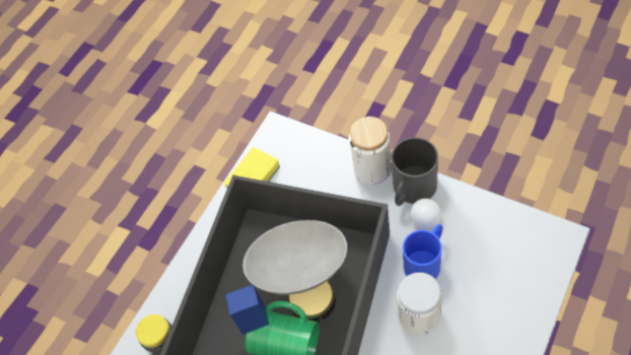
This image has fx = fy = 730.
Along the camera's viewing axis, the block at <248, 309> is 1.2 m out.
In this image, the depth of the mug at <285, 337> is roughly 1.3 m.
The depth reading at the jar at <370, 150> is 1.4 m.
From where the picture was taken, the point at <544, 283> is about 1.3 m away.
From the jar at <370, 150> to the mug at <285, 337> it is 0.4 m.
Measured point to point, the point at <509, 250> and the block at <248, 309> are 0.5 m apart.
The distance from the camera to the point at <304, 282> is 1.3 m.
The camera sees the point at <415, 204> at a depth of 1.4 m.
